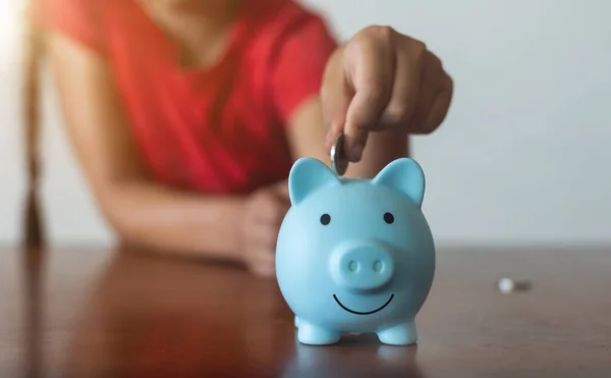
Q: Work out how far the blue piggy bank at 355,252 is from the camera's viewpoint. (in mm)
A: It's roughly 588 mm from the lens.
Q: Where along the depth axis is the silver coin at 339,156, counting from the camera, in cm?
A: Roughly 66.4 cm from the viewpoint.
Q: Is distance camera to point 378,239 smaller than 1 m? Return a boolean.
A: True
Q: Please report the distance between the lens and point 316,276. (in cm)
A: It's roughly 59.9 cm from the lens.
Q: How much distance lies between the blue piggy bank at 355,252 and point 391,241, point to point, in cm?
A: My estimate is 2.3 cm.
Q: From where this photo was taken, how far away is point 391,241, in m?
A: Somewhere near 0.598 m.
